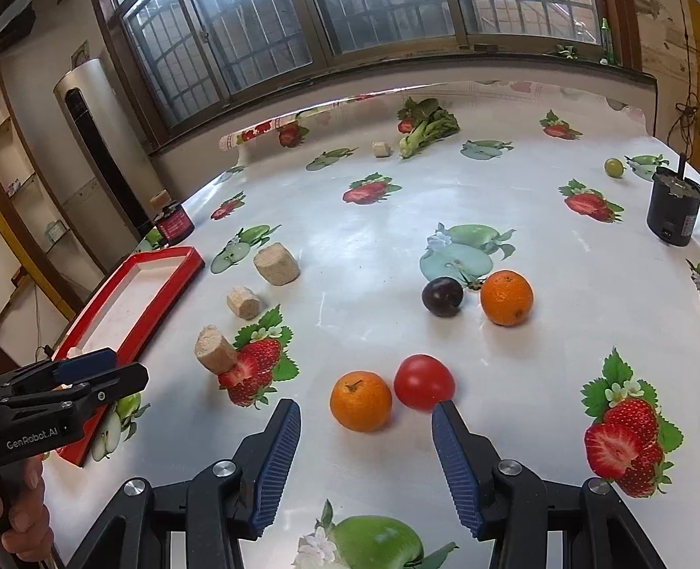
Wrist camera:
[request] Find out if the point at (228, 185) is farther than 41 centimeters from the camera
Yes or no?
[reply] yes
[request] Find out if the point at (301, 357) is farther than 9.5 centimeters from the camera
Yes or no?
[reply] yes
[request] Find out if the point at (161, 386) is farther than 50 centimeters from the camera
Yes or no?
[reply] no
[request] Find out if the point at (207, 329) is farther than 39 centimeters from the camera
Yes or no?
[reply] no
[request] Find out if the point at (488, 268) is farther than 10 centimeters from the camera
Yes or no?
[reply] yes
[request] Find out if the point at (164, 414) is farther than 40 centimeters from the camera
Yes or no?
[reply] no
